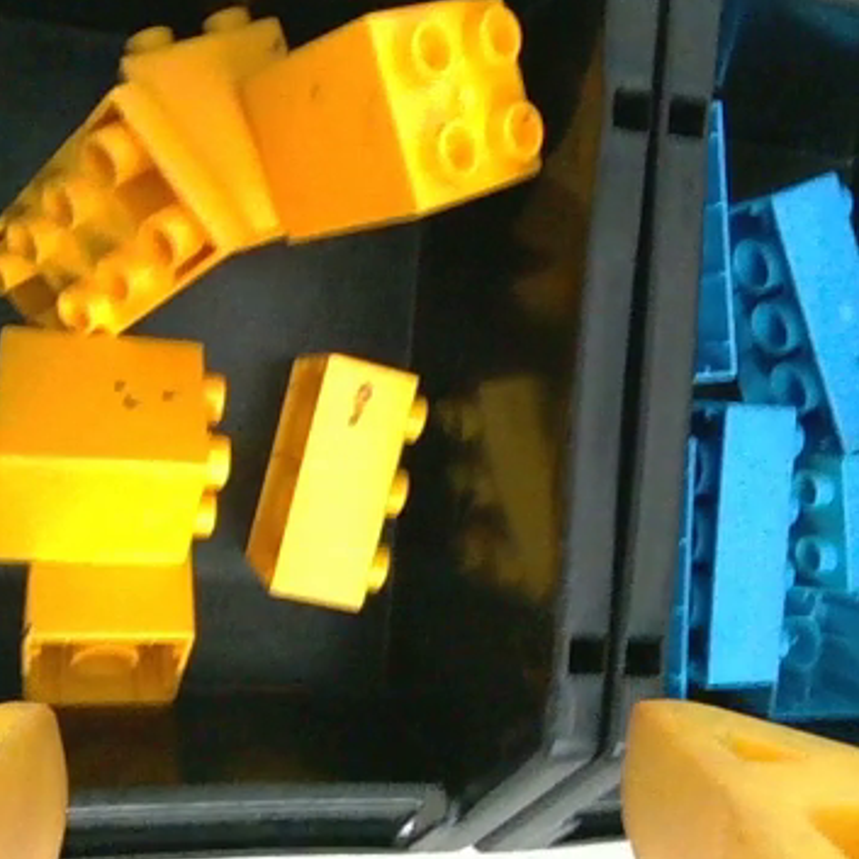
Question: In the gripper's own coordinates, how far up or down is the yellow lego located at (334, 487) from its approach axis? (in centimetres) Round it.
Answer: Down by 3 cm.

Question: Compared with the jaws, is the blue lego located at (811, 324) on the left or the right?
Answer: Right.

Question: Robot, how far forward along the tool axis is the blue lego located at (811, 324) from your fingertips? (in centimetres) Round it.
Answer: 13 cm.

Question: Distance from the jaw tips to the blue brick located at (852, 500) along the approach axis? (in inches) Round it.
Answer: 5 in.

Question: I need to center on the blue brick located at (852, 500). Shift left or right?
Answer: Right.

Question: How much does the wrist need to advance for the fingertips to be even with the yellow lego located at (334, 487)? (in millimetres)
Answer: 96 mm.

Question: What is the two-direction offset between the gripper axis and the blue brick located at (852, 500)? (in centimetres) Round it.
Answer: Right by 12 cm / down by 5 cm.

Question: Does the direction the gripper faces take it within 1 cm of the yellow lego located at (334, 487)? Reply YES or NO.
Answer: NO.

